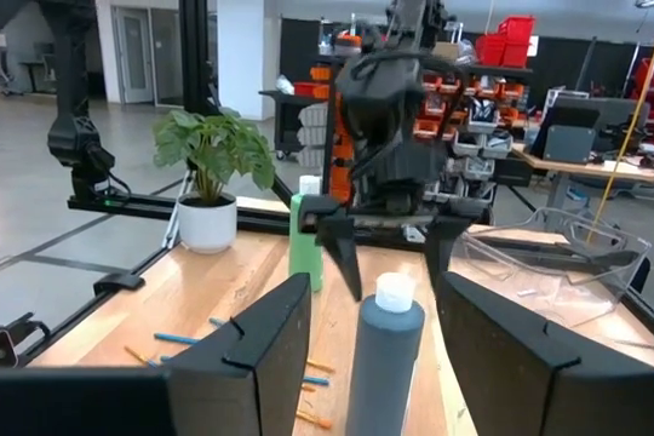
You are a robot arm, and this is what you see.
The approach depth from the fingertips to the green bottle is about 39.6cm.
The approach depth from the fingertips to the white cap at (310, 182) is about 41.3cm.
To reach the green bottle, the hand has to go left.
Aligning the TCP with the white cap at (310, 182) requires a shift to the left.
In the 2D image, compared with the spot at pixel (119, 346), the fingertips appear higher.
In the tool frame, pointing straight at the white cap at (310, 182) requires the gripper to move down.
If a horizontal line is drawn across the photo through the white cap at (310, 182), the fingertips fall below it.
